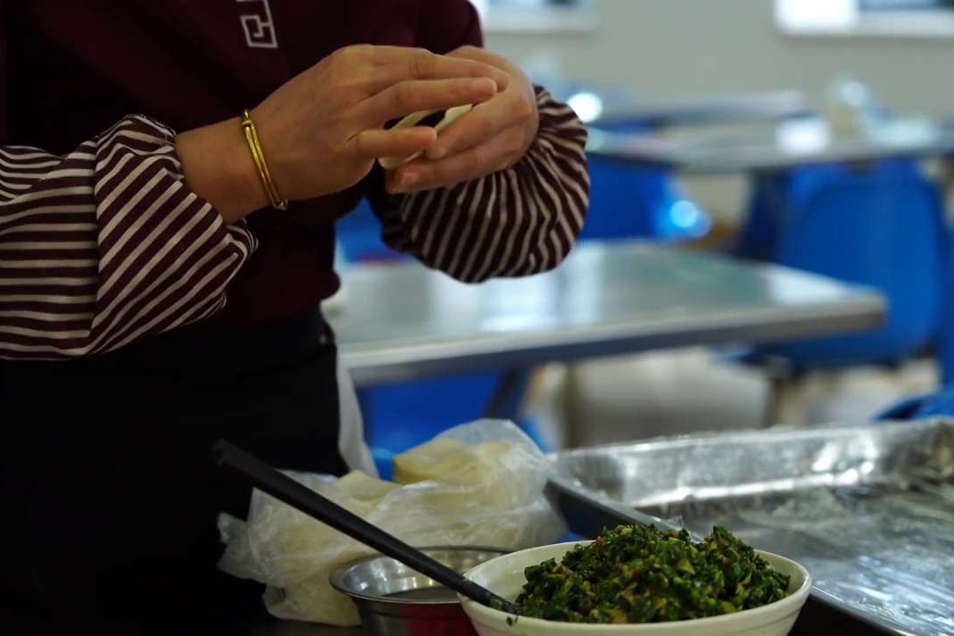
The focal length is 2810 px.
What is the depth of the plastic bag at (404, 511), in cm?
183.2
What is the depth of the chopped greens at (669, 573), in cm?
160.8
